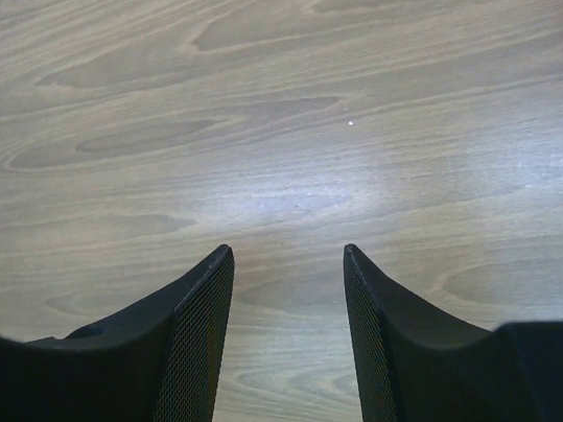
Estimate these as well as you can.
The point at (155, 125) is how far from the camera (centimetres)?
Answer: about 36 cm
The point at (56, 106) is how far from the camera (centimetres)?
Answer: about 41 cm
The point at (508, 99) is how far from the camera (centimetres)?
Answer: about 25 cm
The point at (178, 206) is how far from the camera (centimetres)?
Answer: about 35 cm
The point at (278, 40) is how far from the camera (centimetres)?
Answer: about 32 cm
